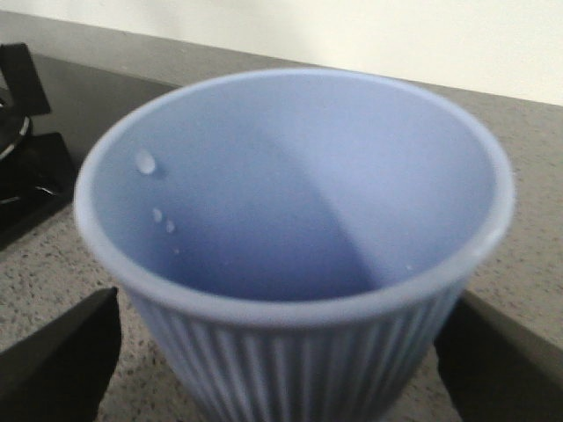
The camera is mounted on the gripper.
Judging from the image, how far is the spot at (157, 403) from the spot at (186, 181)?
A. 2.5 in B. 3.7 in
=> B
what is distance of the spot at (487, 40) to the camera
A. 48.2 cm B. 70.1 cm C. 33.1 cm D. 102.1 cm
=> C
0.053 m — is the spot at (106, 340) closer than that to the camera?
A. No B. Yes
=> A
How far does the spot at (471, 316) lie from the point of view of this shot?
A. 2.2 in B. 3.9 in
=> B
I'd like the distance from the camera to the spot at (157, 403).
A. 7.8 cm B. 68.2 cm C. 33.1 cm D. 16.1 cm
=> D
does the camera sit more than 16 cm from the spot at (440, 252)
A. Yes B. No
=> B
